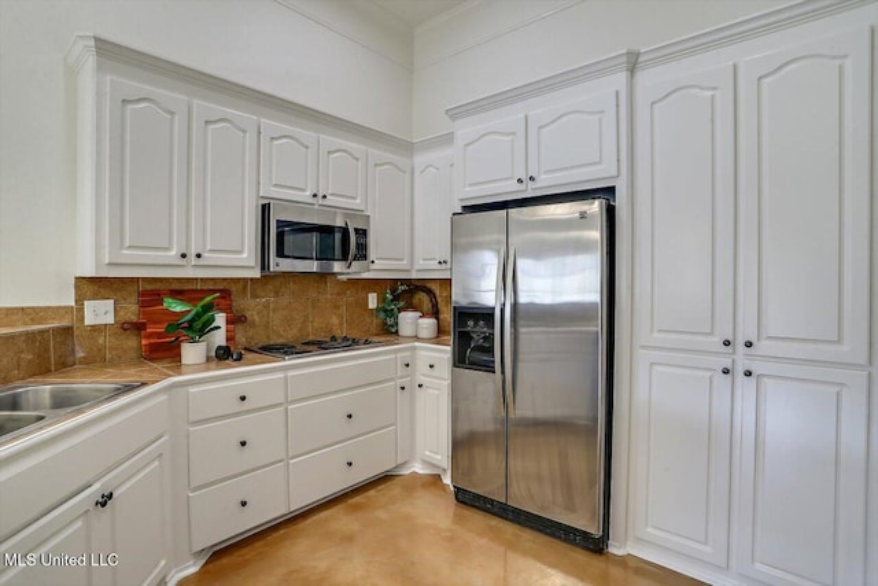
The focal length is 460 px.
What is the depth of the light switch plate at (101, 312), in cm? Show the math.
Endpoints: (83, 312), (115, 312)
True span ≈ 15.6 cm
Span in the image = 115 - 83 = 32 px
Depth = focal length · true span / span in the image = 460 · 15.6 / 32 = 224.2 cm
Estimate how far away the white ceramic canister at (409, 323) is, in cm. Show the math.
Endpoints: (409, 309), (409, 337)
True span ≈ 21.0 cm
Span in the image = 337 - 309 = 28 px
Depth = focal length · true span / span in the image = 460 · 21.0 / 28 = 345.0 cm
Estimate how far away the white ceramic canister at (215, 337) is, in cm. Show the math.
Endpoints: (214, 313), (214, 356)
True span ≈ 23.5 cm
Span in the image = 356 - 313 = 43 px
Depth = focal length · true span / span in the image = 460 · 23.5 / 43 = 251.4 cm
